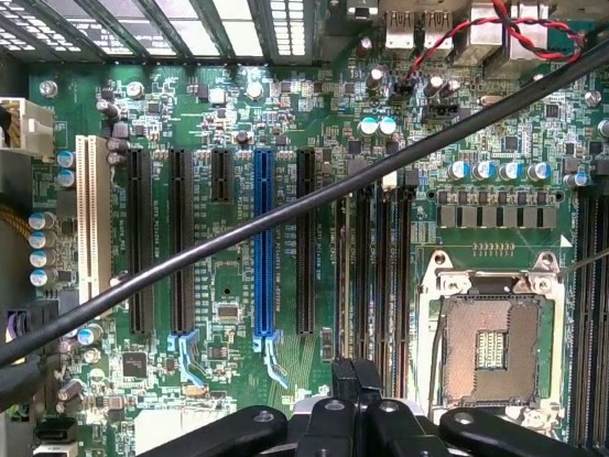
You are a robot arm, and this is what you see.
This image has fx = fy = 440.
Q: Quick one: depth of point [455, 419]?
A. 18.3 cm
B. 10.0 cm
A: B
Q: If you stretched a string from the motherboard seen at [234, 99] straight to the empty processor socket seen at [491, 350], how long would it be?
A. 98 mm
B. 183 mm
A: B
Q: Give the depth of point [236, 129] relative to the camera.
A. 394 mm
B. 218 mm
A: B
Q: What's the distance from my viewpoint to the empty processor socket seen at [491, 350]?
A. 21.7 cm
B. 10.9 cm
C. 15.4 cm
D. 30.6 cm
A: A
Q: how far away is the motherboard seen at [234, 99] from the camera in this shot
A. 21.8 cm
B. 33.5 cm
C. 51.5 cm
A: A
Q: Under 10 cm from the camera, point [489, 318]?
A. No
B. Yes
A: A
